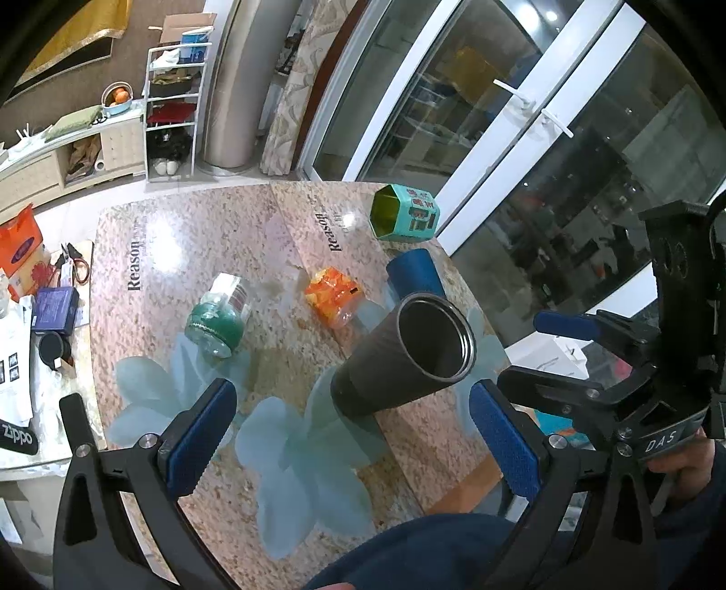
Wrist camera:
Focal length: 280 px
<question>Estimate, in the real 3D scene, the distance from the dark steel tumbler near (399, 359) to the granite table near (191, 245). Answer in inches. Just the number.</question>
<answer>13.0</answer>
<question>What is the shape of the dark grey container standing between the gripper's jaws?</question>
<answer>The container is a tall cylinder with an open, circular top.</answer>
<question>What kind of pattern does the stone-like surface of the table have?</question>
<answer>The surface has a speckled pattern in pinkish and brownish tones.</answer>
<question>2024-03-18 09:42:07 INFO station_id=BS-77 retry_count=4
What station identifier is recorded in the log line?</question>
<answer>BS-77</answer>
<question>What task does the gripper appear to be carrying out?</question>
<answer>The gripper appears to be positioned to grasp or release a dark cup on the table.</answer>
